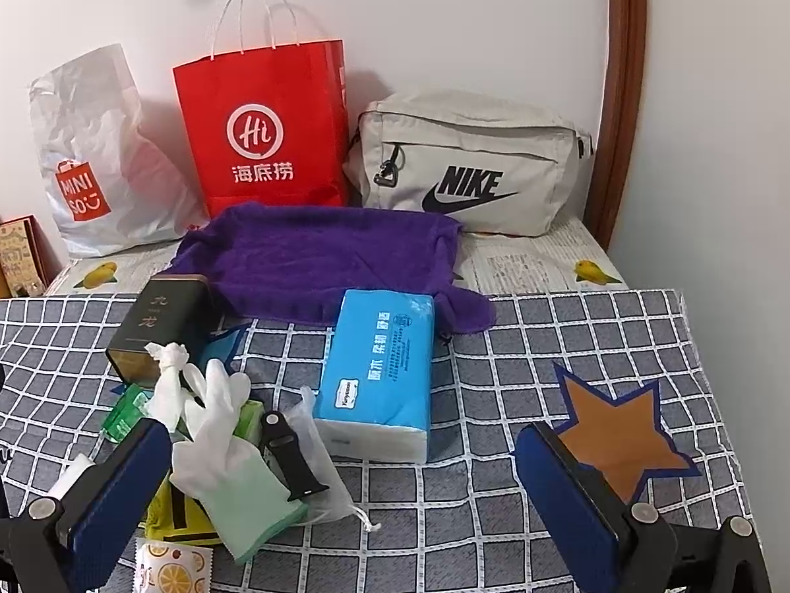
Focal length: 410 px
Does the blue tissue pack measure under 4 cm across? Yes or no? No
With respect to the blue tissue pack, where is the purple towel seen at column 285, row 264 in depth from the camera: farther or closer? Farther
With respect to the image's vertical axis, is the purple towel seen at column 285, row 264 displaced down or up from the blue tissue pack? Up
